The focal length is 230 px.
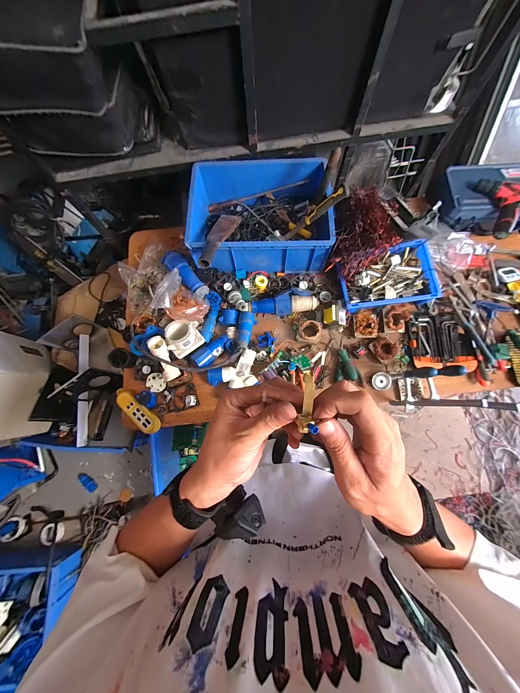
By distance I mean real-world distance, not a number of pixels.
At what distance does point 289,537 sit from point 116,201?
6.442 ft

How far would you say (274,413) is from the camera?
0.197 meters

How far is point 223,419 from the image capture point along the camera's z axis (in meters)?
0.222

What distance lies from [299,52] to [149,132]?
20.28 inches

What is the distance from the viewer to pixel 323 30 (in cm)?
63.6

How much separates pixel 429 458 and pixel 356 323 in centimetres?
116.1

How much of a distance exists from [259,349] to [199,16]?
857 mm

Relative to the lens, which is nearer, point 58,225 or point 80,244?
point 58,225

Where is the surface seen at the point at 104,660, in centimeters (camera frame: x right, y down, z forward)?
(-13.1, 26.5, 19.8)

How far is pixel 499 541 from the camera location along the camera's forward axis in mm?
1319

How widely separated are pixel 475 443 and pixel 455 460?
7.24 inches

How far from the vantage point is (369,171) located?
1.237 m

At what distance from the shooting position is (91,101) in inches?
23.93

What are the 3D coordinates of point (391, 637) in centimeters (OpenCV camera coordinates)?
(9.8, 21.6, 17.4)

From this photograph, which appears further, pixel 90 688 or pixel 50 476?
pixel 50 476

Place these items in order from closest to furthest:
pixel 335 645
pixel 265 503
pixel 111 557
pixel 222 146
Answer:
pixel 335 645
pixel 111 557
pixel 265 503
pixel 222 146

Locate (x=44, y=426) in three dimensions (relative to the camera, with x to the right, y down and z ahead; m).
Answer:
(-1.021, 0.378, 1.113)

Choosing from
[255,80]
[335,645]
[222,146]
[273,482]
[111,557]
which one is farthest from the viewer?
[222,146]

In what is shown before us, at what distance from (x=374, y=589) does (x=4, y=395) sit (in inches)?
49.03

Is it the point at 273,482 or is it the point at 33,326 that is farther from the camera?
the point at 33,326

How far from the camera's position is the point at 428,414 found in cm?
146.8

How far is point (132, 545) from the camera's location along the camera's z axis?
0.900 ft

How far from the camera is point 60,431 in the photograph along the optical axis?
48.00 inches
